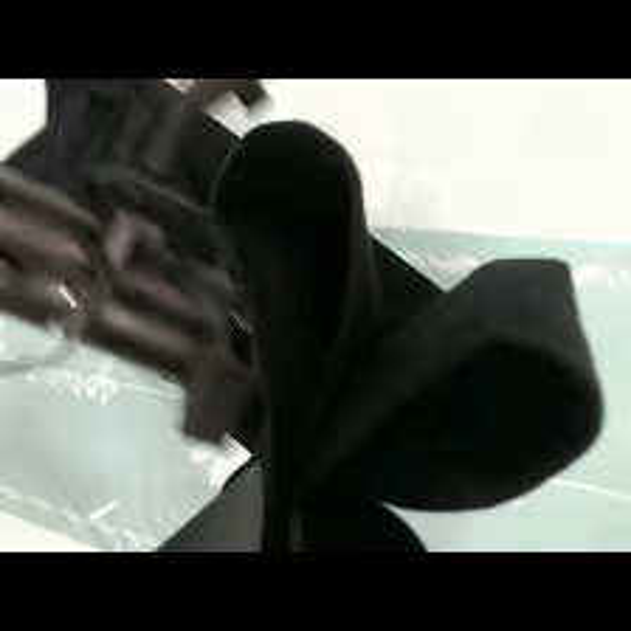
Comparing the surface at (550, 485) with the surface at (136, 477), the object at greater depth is the surface at (136, 477).
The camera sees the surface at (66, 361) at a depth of 21 inches.
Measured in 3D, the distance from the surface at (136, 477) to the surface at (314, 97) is 12 inches.
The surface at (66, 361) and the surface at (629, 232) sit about 17 inches from each other.
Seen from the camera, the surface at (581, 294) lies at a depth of 15 inches.
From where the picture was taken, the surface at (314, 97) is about 18 inches away.
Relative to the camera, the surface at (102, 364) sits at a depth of 21 inches.
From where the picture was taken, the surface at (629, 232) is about 14 inches away.
